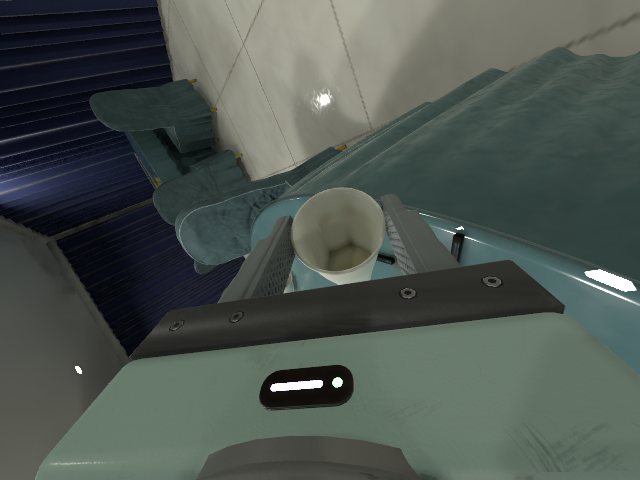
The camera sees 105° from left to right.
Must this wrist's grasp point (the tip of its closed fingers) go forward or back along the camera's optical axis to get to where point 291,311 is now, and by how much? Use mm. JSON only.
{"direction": "back", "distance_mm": 114}

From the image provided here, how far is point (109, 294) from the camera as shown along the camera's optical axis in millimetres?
4281

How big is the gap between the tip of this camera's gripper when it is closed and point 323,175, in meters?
0.27

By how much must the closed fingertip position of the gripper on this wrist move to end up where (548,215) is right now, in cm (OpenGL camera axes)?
(16.9, 0.5, -1.2)

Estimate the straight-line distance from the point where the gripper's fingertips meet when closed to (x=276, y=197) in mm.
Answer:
1021

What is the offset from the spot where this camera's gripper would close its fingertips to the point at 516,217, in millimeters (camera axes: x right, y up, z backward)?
(147, 4, -16)

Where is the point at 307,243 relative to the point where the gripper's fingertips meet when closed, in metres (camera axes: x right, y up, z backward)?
(-0.023, -0.017, -0.010)

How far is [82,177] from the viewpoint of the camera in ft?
11.15

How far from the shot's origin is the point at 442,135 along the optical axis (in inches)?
13.52

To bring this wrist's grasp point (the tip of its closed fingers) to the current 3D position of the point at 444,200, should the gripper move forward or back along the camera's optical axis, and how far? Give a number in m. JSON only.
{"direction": "forward", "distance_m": 0.057}

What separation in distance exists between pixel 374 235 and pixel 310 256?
0.173 ft

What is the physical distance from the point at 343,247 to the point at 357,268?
0.09 metres

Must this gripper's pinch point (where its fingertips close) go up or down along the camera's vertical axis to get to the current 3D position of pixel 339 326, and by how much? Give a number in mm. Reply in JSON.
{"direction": "down", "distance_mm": 36}

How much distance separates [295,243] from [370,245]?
0.243 feet

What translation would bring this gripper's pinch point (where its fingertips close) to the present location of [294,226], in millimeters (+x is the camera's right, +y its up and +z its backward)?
(-31, -5, 10)

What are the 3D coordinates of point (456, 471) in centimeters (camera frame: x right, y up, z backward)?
(1.9, -3.2, -3.4)

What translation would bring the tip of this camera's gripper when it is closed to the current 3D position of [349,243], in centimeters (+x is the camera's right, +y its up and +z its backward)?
(1.5, -1.8, -5.0)

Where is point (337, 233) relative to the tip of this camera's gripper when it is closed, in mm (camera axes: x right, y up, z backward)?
(2, -9, -36)

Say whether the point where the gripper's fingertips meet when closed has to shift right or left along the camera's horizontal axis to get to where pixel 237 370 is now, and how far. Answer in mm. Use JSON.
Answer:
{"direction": "left", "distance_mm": 32}

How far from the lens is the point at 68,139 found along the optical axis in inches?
111.01
